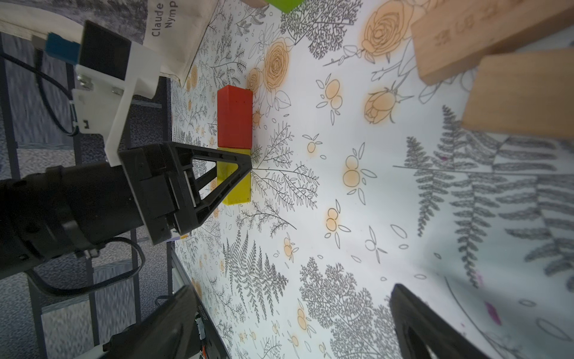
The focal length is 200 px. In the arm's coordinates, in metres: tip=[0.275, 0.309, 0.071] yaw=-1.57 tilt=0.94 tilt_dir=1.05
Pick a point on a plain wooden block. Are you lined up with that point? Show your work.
Plain wooden block: at (521, 100)
Spot straight below the gripper: (360, 259)
Gap right in the picture ≈ 0.067 m
Gap up in the picture ≈ 0.078 m
Picture right, in the arm's axes = (cos(yaw), sin(yaw)) = (cos(-1.57), sin(-1.57)) = (0.001, -1.000)
Picture up, in the arm's axes = (-sin(yaw), cos(yaw)) = (1.000, 0.001)
Move = gap right × picture right + gap up × picture up = 0.067 × (0.001, -1.000) + 0.078 × (1.000, 0.001) = (0.078, -0.067) m
Target = tip + move = (0.275, 0.309) + (0.078, -0.067) = (0.353, 0.242) m
Length of the move = √(0.078² + (-0.067)²) = 0.103 m
Lined up (within 0.02 m)? 0.103 ≥ 0.02, so no
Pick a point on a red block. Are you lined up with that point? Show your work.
Red block: at (234, 97)
Spot straight below the gripper: (360, 259)
Gap right in the picture ≈ -0.134 m
Gap up in the picture ≈ 0.125 m
Picture right, in the arm's axes = (cos(yaw), sin(yaw)) = (cos(-1.57), sin(-1.57)) = (0.001, -1.000)
Picture up, in the arm's axes = (-sin(yaw), cos(yaw)) = (1.000, 0.001)
Move = gap right × picture right + gap up × picture up = -0.134 × (0.001, -1.000) + 0.125 × (1.000, 0.001) = (0.125, 0.134) m
Target = tip + move = (0.275, 0.309) + (0.125, 0.134) = (0.400, 0.443) m
Length of the move = √(0.125² + 0.134²) = 0.183 m
Lined up (within 0.02 m)? 0.183 ≥ 0.02, so no
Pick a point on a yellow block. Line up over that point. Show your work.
Yellow block: at (240, 195)
Spot straight below the gripper: (360, 259)
Gap right in the picture ≈ -0.141 m
Gap up in the picture ≈ 0.027 m
Picture right, in the arm's axes = (cos(yaw), sin(yaw)) = (cos(-1.57), sin(-1.57)) = (0.001, -1.000)
Picture up, in the arm's axes = (-sin(yaw), cos(yaw)) = (1.000, 0.001)
Move = gap right × picture right + gap up × picture up = -0.141 × (0.001, -1.000) + 0.027 × (1.000, 0.001) = (0.027, 0.141) m
Target = tip + move = (0.275, 0.309) + (0.027, 0.141) = (0.302, 0.450) m
Length of the move = √(0.027² + 0.141²) = 0.144 m
Lined up before the move (within 0.02 m)? 0.144 ≥ 0.02, so no
